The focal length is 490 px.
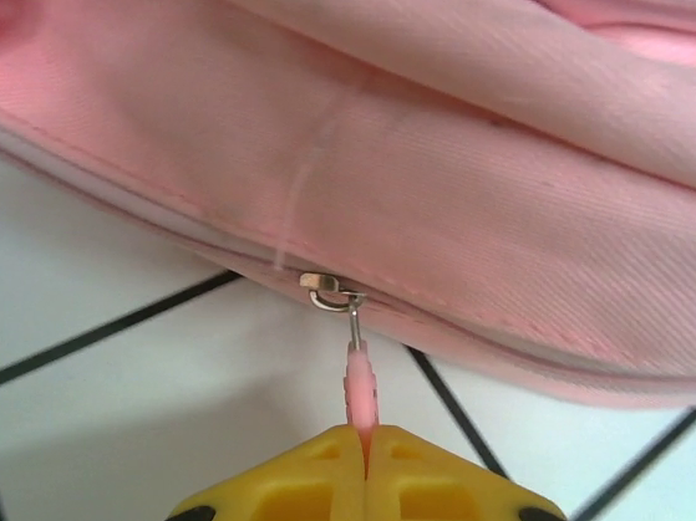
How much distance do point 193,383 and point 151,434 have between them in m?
0.014

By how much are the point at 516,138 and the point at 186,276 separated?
90 mm

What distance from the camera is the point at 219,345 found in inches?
4.91

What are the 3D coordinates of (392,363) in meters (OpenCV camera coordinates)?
(0.012, 0.027, 0.130)

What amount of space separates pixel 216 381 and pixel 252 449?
0.019 metres

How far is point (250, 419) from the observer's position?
0.385 ft

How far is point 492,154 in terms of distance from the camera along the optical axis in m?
0.084

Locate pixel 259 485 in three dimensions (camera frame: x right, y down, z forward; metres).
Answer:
(-0.013, 0.032, 0.070)

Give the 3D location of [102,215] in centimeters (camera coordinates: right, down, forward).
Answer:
(-6.7, -1.2, 13.6)

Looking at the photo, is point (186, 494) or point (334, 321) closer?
point (186, 494)

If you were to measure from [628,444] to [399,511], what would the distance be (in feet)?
0.322

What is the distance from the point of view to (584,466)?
0.125m

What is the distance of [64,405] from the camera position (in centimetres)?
11.2

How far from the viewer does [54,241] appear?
0.428 feet

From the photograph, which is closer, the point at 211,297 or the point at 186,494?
the point at 186,494

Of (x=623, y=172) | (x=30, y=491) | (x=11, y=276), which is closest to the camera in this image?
(x=623, y=172)

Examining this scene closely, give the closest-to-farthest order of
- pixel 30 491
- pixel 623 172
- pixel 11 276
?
pixel 623 172 < pixel 30 491 < pixel 11 276

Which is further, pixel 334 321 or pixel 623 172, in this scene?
pixel 334 321

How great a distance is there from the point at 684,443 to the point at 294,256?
0.121 metres

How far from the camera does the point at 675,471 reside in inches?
5.06

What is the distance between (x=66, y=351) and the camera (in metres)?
0.118

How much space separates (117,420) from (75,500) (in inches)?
0.69

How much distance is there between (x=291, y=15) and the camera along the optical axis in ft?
0.276
